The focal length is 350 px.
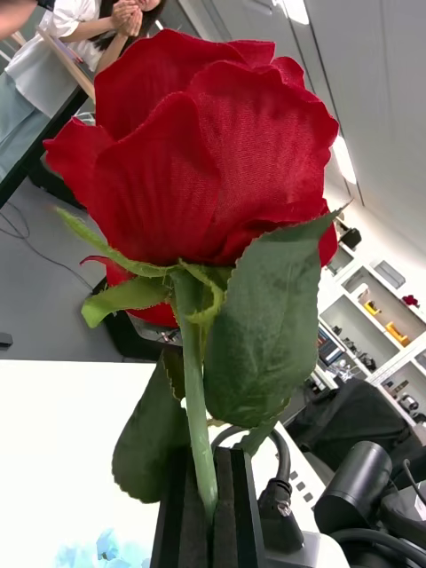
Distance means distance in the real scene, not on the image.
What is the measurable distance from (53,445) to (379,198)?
5.55m

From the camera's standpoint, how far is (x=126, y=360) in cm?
213.9

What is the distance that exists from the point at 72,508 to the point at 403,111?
13.147ft

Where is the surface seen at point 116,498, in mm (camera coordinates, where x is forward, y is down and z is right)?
(473, 294, -129)

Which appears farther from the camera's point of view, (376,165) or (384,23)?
(376,165)

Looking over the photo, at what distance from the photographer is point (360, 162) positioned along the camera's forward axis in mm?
4755

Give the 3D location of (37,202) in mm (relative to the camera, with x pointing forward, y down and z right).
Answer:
(2866, -676, -1436)

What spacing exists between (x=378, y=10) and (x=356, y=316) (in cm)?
389.8

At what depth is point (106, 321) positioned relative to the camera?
7.418 ft

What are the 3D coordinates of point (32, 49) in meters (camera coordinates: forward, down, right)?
(1.579, -1.081, -0.820)

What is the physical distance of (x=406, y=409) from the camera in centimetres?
477.6

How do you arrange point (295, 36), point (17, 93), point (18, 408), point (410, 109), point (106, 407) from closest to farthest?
point (18, 408), point (106, 407), point (17, 93), point (410, 109), point (295, 36)

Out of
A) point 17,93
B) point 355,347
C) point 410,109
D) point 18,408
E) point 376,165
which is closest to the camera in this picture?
point 18,408

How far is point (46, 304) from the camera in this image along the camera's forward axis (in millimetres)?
1963

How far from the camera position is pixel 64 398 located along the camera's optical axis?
53.4 centimetres

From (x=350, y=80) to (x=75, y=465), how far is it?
424.8 cm

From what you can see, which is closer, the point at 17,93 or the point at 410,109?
the point at 17,93

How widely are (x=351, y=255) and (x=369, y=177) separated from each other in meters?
1.24

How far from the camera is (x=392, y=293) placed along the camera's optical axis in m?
5.10

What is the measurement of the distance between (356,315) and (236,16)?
4.44 m

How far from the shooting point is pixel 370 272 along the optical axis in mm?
5351

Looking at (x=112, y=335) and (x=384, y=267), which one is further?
(x=384, y=267)

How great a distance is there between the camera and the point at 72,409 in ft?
1.73
